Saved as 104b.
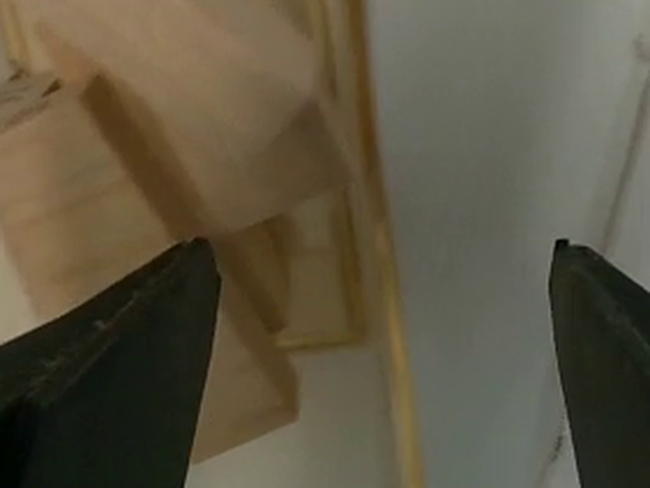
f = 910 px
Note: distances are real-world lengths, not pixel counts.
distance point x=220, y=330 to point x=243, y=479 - 77mm
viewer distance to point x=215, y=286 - 153mm
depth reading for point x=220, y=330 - 167mm
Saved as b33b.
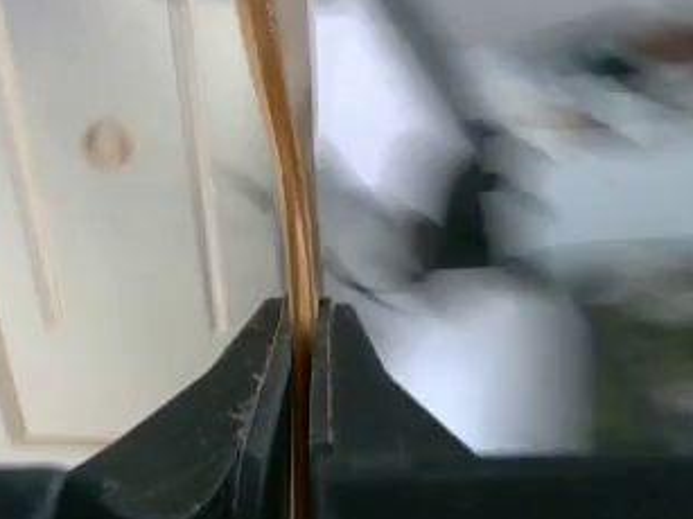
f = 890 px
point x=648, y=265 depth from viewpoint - 498mm
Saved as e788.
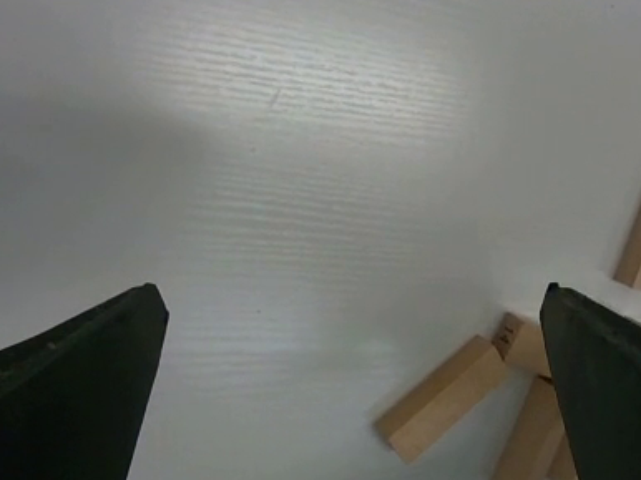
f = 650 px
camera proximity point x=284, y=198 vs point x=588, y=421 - point x=588, y=421
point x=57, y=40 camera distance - 232mm
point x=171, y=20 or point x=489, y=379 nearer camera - point x=171, y=20
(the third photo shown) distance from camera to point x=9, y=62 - 228mm
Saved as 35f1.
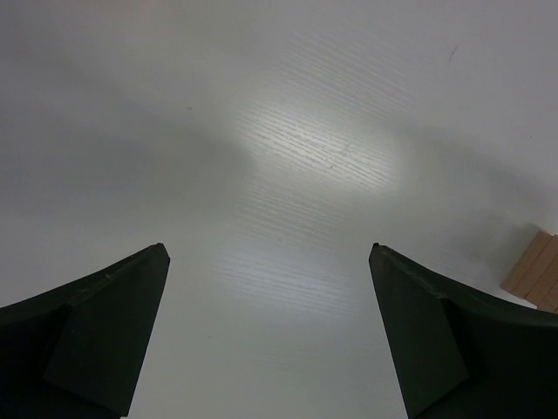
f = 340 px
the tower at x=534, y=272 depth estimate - 355mm
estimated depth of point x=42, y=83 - 210mm
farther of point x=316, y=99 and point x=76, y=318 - point x=316, y=99
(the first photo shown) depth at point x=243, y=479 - 232mm
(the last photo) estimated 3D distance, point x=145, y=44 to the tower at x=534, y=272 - 415mm
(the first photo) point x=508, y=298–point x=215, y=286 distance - 82mm
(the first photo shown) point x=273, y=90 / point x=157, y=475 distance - 52mm
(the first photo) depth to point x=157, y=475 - 122mm
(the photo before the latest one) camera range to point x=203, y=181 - 268mm
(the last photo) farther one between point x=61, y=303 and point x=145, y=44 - point x=145, y=44
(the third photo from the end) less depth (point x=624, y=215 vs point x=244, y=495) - point x=244, y=495
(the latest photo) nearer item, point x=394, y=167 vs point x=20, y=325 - point x=20, y=325
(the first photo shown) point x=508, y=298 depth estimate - 209mm
